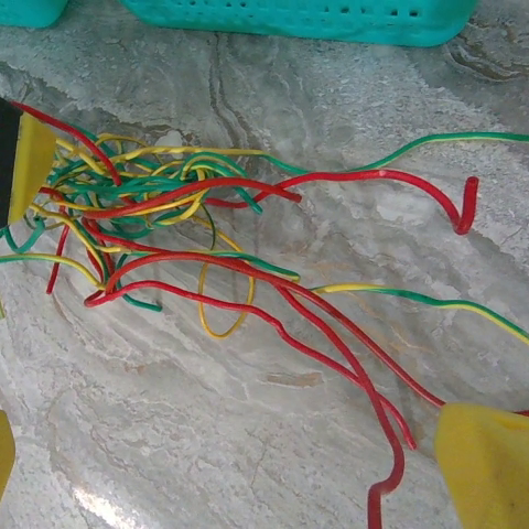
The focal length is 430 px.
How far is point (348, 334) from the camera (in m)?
0.188
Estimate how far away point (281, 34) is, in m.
0.241
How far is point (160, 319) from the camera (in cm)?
22.0
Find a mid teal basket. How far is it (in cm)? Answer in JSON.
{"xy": [402, 22], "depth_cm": 19.7}
